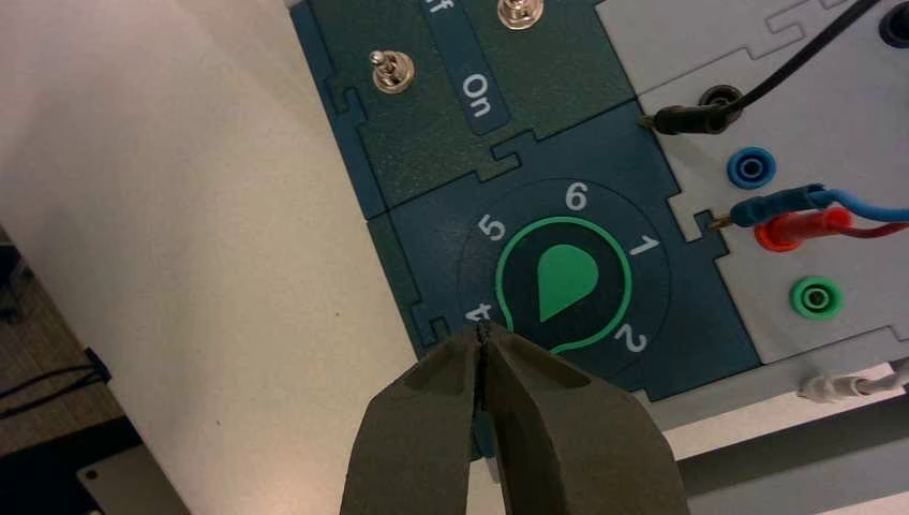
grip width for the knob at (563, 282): 4.1 cm
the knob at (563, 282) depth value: 14.0 cm
